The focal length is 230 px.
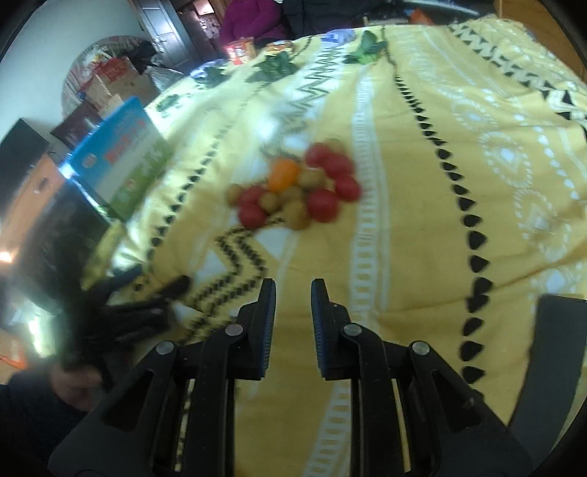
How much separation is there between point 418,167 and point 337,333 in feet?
0.58

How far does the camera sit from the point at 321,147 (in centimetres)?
22.1

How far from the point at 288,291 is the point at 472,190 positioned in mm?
178

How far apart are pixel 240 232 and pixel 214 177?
11.5cm

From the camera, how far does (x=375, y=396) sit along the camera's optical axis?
0.154ft

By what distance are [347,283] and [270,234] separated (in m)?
0.08

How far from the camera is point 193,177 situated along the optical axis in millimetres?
291

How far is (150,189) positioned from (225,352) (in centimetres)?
34.1

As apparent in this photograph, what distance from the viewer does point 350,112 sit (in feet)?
0.91

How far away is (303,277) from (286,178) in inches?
4.21

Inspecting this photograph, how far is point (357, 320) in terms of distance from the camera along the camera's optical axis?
0.13 m

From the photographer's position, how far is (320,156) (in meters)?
0.22

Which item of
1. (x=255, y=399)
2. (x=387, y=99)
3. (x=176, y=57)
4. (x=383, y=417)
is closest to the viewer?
(x=383, y=417)

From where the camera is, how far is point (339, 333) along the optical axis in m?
0.08

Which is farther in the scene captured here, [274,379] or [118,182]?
[118,182]

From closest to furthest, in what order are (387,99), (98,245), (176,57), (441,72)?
(98,245) → (387,99) → (441,72) → (176,57)

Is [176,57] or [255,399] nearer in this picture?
[255,399]

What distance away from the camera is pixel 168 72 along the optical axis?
4.548 feet

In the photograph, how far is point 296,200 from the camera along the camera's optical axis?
8.12 inches

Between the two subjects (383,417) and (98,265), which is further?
(98,265)

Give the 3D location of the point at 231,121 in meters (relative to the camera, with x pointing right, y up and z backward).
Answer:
(-0.103, 0.197, -0.354)

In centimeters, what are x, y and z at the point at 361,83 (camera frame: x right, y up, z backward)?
(12.8, 26.8, -32.2)

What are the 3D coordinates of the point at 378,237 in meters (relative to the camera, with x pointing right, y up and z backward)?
(0.066, -0.003, -0.160)
